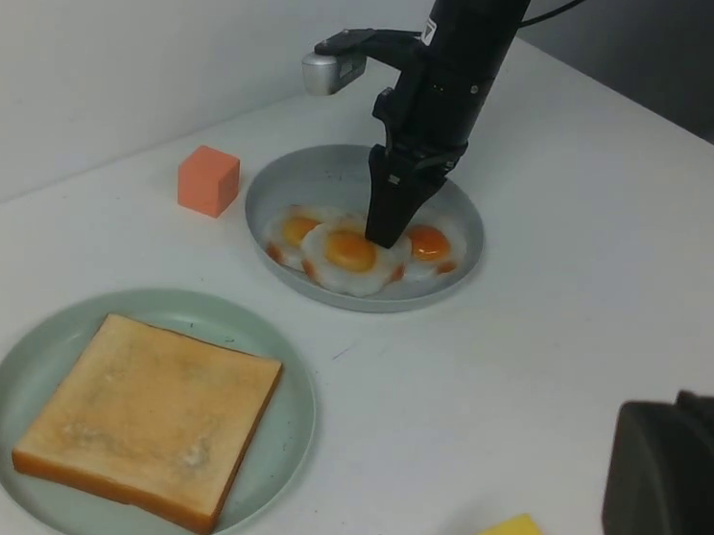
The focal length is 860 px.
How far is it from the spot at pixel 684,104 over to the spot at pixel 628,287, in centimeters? Somewhere around 97.5 cm.
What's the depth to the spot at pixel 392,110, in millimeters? The spot at pixel 392,110 sits about 578 mm away.
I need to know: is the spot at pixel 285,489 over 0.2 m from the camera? yes
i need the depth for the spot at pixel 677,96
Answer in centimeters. 148.7 cm.
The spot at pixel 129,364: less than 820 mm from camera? yes
